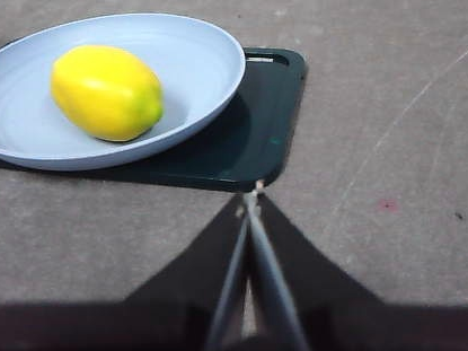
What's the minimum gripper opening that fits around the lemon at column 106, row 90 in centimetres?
roughly 7.0 cm

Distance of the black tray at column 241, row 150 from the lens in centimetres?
roughly 32.2 cm

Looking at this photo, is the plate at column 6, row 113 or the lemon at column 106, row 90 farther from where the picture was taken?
the plate

